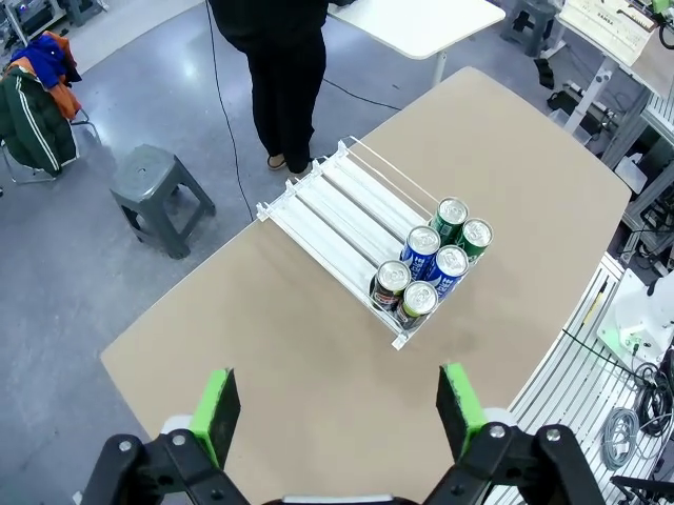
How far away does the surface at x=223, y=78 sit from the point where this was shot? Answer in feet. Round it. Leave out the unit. 7
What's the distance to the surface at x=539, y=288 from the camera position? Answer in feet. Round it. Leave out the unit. 2
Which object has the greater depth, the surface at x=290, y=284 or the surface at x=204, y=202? surface at x=204, y=202
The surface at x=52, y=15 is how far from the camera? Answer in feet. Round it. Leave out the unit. 8
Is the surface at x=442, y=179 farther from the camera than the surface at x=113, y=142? no
